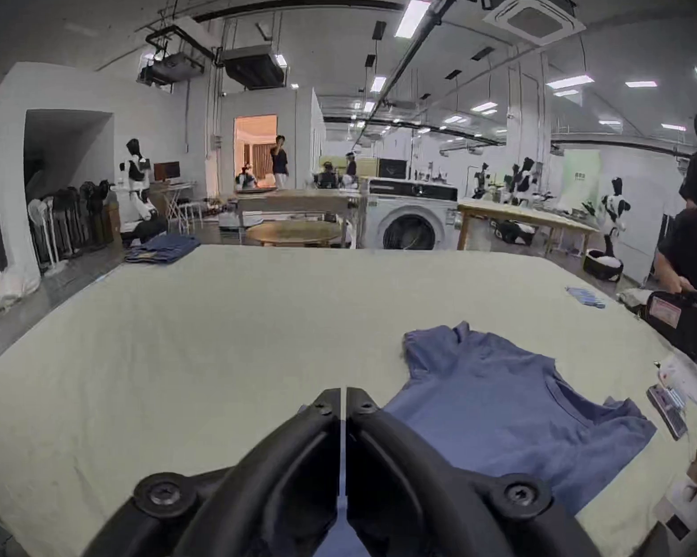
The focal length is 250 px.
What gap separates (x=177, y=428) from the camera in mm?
237

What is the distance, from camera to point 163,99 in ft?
11.69

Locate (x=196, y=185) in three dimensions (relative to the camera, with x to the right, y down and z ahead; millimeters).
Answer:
(-3509, -2170, 4918)

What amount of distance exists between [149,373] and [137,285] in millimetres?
424

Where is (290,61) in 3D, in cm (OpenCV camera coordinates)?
(-184.4, -723.9, 621.4)

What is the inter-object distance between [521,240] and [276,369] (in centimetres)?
465.5

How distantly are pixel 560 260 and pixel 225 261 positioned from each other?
451.7 centimetres

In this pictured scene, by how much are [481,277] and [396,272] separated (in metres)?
0.30

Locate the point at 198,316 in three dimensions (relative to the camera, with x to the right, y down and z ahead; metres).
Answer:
(-0.324, 0.082, 0.483)

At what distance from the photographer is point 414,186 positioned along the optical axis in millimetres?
1412

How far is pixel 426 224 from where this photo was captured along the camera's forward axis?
154.6cm

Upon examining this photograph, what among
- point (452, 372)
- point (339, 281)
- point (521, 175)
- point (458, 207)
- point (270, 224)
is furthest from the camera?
point (521, 175)

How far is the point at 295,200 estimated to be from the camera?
4.881 ft

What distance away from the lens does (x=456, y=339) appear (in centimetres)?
40.1

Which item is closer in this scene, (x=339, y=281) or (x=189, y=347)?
(x=189, y=347)

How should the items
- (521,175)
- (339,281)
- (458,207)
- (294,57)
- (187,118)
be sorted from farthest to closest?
1. (294,57)
2. (187,118)
3. (521,175)
4. (458,207)
5. (339,281)

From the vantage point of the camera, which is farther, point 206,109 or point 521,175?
point 206,109

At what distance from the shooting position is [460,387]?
1.138 feet

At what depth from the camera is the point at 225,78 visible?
4522mm

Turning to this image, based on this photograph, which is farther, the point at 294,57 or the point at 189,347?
the point at 294,57

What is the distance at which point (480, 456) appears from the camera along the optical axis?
0.23m

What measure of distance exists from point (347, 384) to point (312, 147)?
6571 mm

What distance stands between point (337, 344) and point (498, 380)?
289 millimetres
